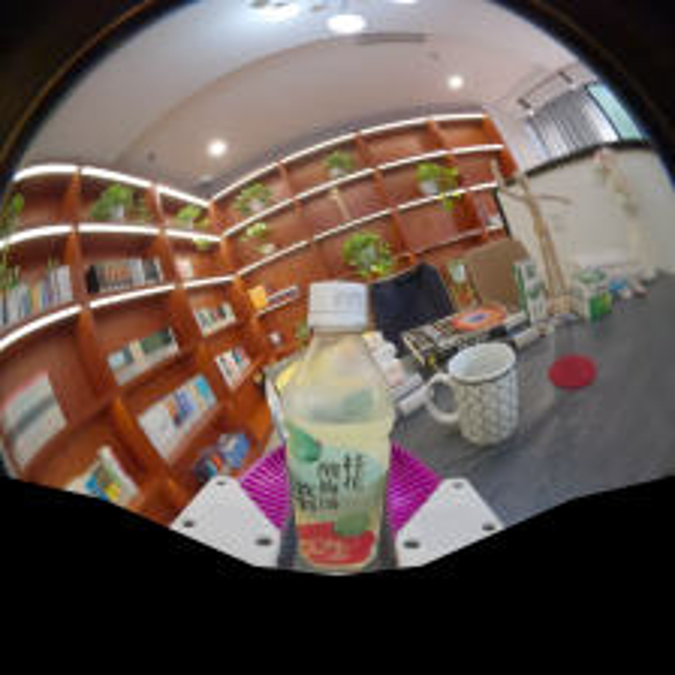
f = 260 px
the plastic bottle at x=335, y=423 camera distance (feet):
0.3
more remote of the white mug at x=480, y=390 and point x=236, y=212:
point x=236, y=212
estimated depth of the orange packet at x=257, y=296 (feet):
8.2
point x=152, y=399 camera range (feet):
4.1
